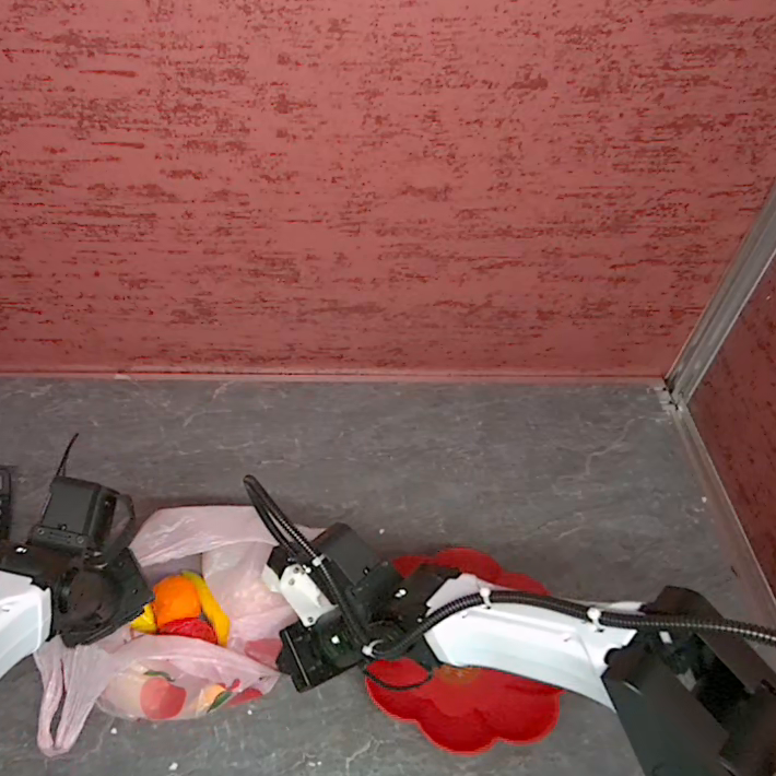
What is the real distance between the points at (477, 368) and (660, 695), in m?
0.833
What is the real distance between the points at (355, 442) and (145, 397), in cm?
32.9
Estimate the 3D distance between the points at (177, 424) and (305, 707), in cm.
47.2
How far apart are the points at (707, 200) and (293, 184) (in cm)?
54.1
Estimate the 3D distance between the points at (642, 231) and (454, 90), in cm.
35.2
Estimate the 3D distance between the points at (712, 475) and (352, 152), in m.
0.733
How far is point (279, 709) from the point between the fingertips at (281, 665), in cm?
5.4
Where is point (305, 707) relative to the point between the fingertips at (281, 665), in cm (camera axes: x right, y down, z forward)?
2.8, 5.2, 1.1
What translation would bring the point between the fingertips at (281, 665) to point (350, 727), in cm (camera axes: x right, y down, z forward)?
7.8, 7.0, -0.2
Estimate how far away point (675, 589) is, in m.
0.529
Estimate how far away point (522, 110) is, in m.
0.930
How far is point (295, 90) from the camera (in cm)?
90.7
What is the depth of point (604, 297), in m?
1.158
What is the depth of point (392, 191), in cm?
101.2
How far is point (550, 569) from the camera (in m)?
1.027
